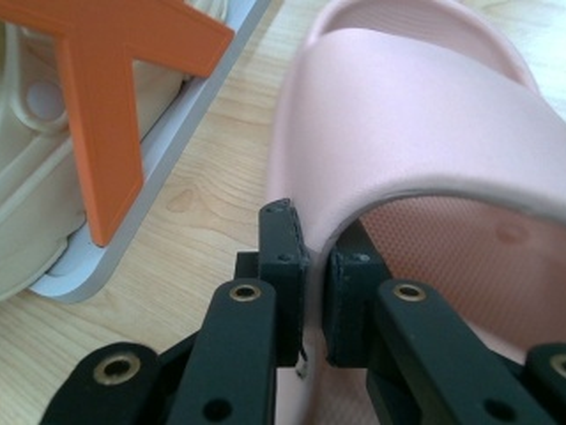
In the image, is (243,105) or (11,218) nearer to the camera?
(11,218)

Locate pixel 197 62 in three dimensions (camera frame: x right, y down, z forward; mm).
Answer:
(-46, -80, 204)

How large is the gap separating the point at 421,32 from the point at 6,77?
181 mm

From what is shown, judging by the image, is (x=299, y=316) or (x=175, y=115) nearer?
(x=299, y=316)

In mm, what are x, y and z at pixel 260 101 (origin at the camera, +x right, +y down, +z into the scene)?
(-13, -63, 218)

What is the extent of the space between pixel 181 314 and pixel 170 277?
0.019 metres

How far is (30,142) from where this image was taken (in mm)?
154

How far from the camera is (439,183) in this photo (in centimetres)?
8.1

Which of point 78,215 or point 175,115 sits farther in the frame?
point 175,115

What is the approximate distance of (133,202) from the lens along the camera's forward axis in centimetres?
18.9

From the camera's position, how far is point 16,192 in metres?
0.154

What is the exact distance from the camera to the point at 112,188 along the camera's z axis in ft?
0.568

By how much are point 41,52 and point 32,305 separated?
0.121 meters

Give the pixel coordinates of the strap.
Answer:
(450,115)

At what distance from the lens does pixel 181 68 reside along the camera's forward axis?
194mm

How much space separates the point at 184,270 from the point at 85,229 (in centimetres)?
5.5

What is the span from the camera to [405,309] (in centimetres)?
6.7

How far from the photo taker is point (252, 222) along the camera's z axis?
0.186 metres
